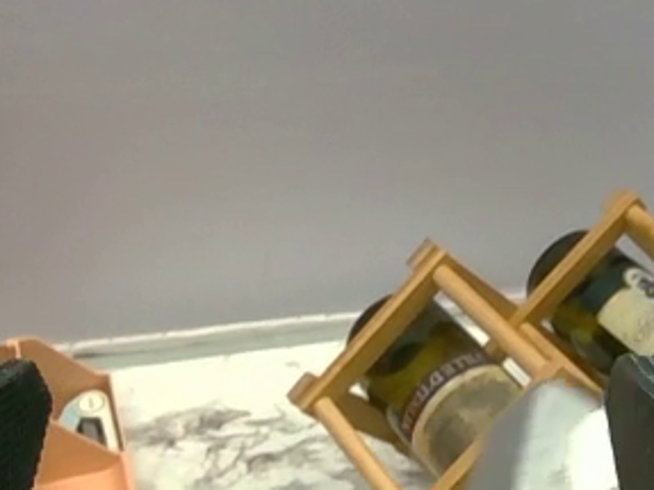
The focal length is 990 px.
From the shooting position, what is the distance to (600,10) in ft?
2.55

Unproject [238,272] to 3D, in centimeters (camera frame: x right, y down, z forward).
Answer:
(-7.4, 2.3, 84.3)

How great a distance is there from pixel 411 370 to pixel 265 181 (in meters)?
0.26

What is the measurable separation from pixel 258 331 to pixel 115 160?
0.673 ft

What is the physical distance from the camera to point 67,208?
76.7cm

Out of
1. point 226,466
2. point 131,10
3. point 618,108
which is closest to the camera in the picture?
point 131,10

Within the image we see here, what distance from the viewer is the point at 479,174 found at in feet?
2.77

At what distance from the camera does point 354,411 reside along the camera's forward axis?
611 mm

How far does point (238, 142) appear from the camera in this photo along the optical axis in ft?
2.52

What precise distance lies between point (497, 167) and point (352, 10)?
205 millimetres

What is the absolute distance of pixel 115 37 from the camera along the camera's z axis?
0.69 m

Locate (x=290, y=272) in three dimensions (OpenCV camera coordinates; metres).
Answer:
(-0.030, 0.024, 0.857)

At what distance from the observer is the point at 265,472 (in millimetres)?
736

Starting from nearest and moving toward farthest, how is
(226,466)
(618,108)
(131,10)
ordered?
1. (131,10)
2. (226,466)
3. (618,108)

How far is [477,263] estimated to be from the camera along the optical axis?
0.90m

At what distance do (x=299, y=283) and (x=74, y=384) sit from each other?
0.710 feet

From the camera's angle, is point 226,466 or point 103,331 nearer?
point 226,466

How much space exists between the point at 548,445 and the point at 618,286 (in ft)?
1.49

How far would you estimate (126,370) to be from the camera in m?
0.82

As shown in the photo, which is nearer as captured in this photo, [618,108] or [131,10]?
[131,10]

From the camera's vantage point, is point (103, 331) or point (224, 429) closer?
point (224, 429)

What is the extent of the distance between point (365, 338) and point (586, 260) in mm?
167

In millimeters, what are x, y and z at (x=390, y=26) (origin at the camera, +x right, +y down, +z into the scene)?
(49, -164, 741)
